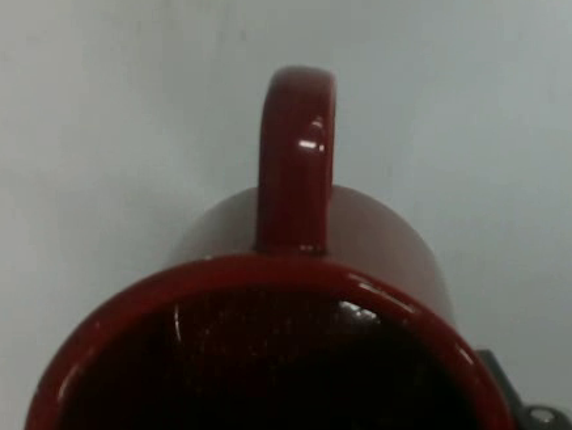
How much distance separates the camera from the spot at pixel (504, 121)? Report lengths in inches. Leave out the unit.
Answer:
12.1
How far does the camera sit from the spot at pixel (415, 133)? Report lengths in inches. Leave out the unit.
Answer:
12.3
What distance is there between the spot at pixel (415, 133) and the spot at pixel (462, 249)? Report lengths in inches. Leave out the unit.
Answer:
2.0
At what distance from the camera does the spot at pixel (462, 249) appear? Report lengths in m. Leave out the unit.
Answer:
0.316
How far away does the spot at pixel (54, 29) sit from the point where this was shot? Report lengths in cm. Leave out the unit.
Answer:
33.0
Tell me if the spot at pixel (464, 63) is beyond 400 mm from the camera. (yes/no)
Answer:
No.
